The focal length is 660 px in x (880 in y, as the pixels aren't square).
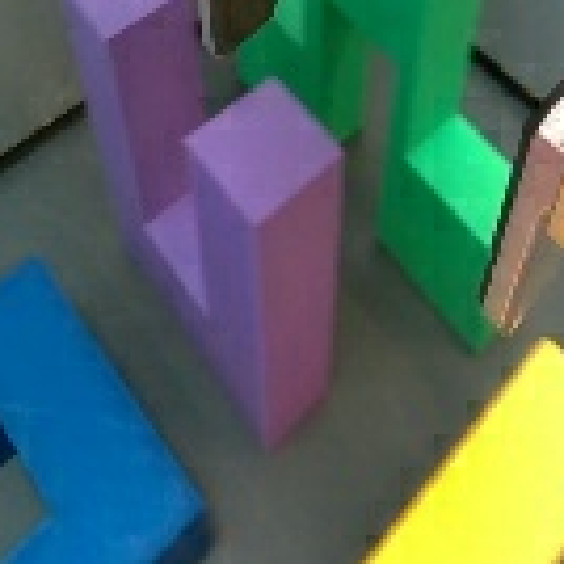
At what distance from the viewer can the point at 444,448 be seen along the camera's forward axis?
244mm

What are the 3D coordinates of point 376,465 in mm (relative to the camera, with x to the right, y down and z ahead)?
(35, 50, 241)

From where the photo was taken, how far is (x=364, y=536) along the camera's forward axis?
22.9 cm

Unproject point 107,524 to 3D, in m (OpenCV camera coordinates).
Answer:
(-0.052, 0.055, 0.203)

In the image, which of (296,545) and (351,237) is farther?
(351,237)

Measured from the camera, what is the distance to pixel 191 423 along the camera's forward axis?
0.820 ft

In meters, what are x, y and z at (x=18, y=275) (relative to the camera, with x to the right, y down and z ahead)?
(-0.095, -0.002, 0.243)

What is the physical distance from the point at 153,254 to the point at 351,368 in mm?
83

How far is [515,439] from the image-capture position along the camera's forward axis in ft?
0.671

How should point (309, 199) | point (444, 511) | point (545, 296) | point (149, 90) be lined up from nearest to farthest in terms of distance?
point (309, 199) < point (444, 511) < point (149, 90) < point (545, 296)

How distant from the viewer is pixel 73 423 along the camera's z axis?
0.712 ft

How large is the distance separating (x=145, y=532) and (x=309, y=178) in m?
0.096

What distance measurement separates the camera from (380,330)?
26.7 centimetres

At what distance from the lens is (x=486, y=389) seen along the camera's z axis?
0.254 m

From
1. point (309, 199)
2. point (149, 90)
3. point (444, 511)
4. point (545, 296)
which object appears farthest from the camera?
point (545, 296)

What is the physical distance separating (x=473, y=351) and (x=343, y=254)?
0.063 m

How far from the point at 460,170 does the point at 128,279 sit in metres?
0.139

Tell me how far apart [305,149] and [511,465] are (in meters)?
0.098

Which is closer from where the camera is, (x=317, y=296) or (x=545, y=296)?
(x=317, y=296)

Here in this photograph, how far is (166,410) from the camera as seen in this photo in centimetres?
25.2

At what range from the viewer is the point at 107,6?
20.1 cm

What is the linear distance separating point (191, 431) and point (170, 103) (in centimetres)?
9.0

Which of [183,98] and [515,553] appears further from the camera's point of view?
[183,98]
